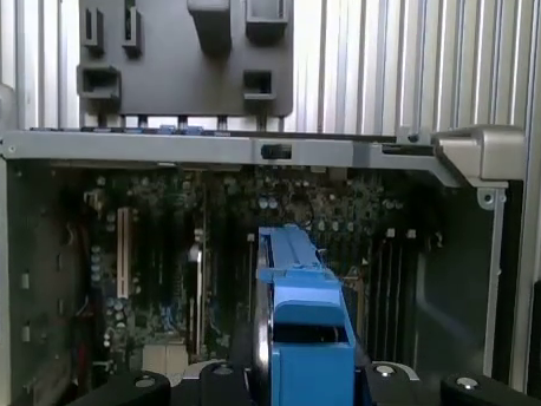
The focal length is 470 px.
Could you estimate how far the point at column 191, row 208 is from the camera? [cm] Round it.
45 cm
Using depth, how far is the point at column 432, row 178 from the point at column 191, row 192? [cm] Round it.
22 cm
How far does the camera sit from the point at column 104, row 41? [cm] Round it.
44 cm
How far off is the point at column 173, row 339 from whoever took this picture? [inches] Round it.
18 in
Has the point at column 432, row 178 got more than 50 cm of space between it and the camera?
No
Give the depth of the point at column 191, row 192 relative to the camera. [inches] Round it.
18 in
